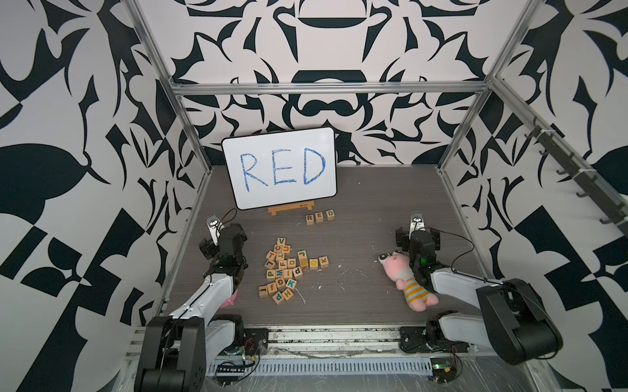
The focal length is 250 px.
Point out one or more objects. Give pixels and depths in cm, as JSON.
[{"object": "green circuit board", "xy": [441, 367], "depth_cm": 72.3}, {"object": "wooden block brown K", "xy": [324, 262], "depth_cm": 89.2}, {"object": "wooden block green J", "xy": [302, 254], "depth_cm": 90.6}, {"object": "wooden block brown H", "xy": [287, 294], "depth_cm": 81.9}, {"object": "wooden block blue K", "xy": [291, 283], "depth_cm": 84.1}, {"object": "wooden block purple p", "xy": [297, 272], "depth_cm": 86.6}]
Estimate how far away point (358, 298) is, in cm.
84.4
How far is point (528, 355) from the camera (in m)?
0.416
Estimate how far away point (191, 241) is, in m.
0.997
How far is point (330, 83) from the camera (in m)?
0.945
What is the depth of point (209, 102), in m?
1.007
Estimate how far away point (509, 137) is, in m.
0.855
